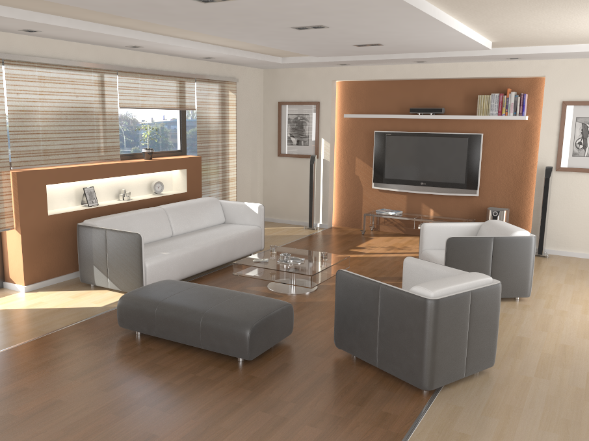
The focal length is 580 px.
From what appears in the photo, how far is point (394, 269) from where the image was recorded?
269 inches

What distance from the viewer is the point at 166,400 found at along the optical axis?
3.60 meters

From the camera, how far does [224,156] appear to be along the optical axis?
8.64 metres

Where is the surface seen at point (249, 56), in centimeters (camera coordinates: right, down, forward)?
(-59, -215, 757)

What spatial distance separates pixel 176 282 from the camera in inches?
194

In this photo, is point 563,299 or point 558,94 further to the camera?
point 558,94

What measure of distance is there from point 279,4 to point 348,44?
228cm

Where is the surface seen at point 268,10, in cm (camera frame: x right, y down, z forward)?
(-19, -151, 415)

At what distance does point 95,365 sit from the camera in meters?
4.07

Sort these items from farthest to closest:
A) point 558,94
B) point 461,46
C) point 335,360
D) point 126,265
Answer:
point 558,94
point 461,46
point 126,265
point 335,360

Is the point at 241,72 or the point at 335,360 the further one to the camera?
the point at 241,72

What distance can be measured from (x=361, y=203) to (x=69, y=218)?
183 inches

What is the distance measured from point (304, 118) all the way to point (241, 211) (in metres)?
2.43

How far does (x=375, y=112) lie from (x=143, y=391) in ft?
20.5

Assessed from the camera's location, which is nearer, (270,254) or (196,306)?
(196,306)

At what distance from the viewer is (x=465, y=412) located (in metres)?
3.53

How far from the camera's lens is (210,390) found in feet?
12.3

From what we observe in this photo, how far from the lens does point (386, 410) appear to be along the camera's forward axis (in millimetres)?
3533

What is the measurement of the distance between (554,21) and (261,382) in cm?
388

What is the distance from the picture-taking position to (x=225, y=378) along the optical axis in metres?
3.91

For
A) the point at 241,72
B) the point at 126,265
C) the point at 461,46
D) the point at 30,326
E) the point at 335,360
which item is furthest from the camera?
the point at 241,72

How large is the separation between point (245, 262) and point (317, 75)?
420 centimetres

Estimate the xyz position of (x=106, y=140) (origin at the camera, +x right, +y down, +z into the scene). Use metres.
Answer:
(-2.15, -0.92, 6.57)
